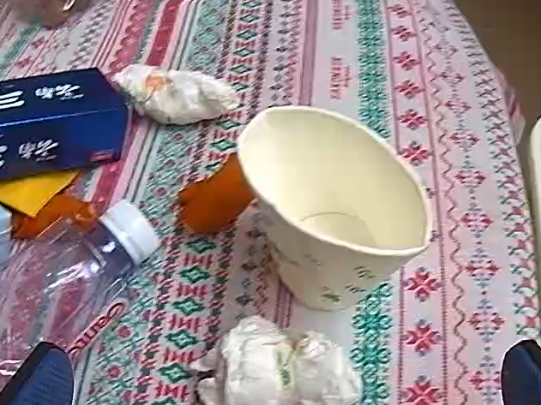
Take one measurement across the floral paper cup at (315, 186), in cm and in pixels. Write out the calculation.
Physical span ≈ 8.6 cm
Endpoints: (257, 113), (389, 278)
Span in the image = sqrt((389 - 257)^2 + (278 - 113)^2) = 211 px
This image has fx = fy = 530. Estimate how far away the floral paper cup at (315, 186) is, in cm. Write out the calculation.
Distance = focal length * physical span / span in the image = 530 * 8.6 / 211 = 21.6 cm
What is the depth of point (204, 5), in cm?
40.6
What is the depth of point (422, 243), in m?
0.19
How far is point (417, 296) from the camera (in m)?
0.25
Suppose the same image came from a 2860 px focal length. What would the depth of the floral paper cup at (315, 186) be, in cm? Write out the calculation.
Distance = focal length * physical span / span in the image = 2860 * 8.6 / 211 = 116.6 cm
